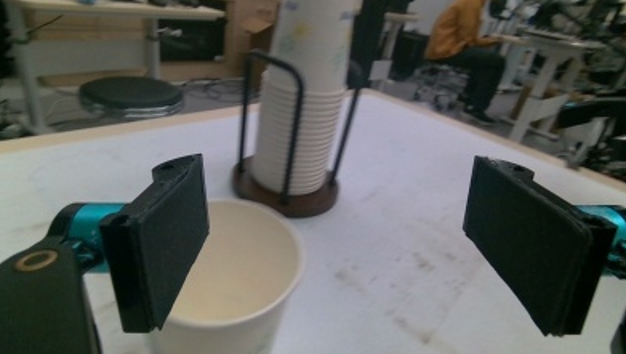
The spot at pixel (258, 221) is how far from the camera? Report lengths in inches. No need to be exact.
7 inches
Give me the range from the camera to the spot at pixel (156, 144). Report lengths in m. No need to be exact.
0.38 meters
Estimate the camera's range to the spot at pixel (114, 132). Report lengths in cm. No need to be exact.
39 centimeters
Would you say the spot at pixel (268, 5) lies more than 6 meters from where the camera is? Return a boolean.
false
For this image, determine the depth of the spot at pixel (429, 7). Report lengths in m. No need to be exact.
3.81 meters
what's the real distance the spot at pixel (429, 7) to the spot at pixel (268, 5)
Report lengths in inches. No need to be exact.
78 inches
